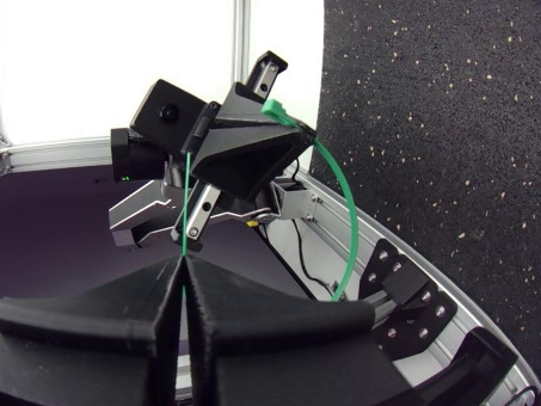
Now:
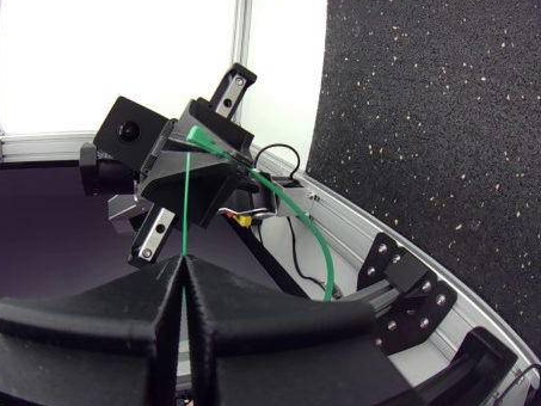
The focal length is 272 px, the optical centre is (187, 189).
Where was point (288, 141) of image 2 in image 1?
hidden
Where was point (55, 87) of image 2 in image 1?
[58, 96]
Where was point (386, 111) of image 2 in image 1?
[387, 111]
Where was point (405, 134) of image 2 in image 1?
[407, 135]
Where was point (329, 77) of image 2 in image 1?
[328, 74]
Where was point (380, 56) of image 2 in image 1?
[379, 52]
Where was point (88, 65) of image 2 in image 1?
[89, 72]
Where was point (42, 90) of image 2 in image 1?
[45, 100]
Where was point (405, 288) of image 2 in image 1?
[403, 299]
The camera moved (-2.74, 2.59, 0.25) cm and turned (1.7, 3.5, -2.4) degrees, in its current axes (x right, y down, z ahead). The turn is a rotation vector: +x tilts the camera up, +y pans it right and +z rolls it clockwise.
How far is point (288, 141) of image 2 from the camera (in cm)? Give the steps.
Same point in image 1: hidden, so can't triangulate
Estimated depth ≈ 57.5 cm
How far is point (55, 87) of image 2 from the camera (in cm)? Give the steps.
Same point in image 1: (58, 96)
Lens distortion: too large to triangulate
Estimated depth ≈ 66.9 cm
